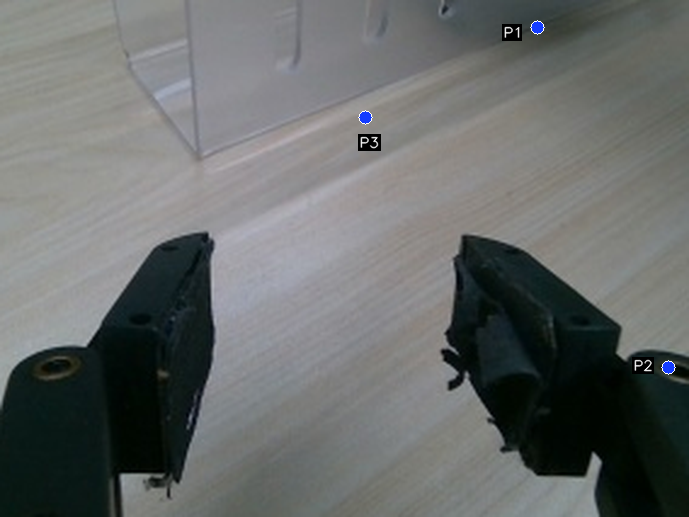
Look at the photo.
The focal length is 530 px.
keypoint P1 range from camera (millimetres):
281
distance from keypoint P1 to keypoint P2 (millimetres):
253
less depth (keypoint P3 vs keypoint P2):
keypoint P2
